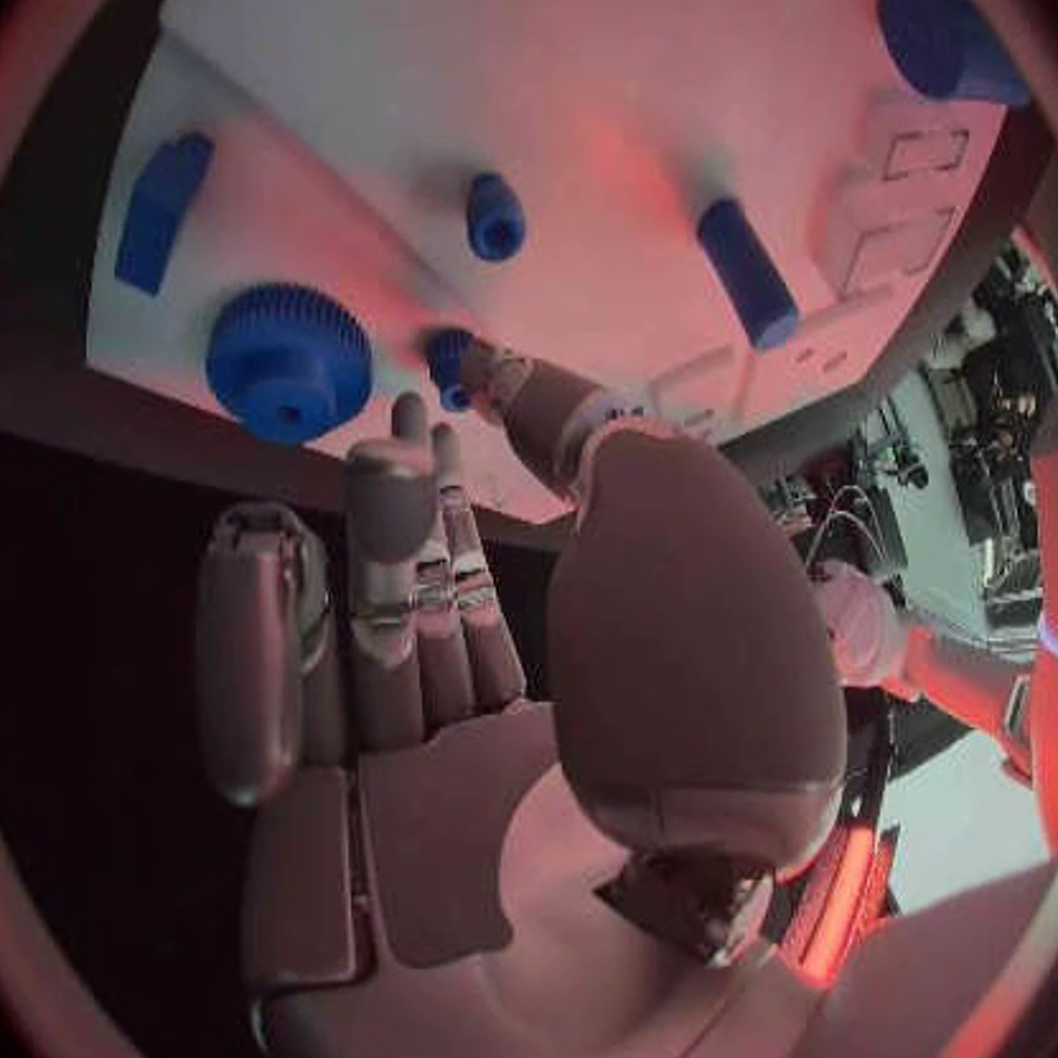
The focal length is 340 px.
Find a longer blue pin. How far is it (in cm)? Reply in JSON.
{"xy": [746, 270], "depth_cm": 7.6}
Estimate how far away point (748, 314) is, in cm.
7.8
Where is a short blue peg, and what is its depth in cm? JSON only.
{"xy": [492, 212], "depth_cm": 6.2}
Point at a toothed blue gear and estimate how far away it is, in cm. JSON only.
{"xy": [288, 359], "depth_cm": 8.9}
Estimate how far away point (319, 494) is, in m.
0.217
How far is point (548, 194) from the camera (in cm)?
7.4
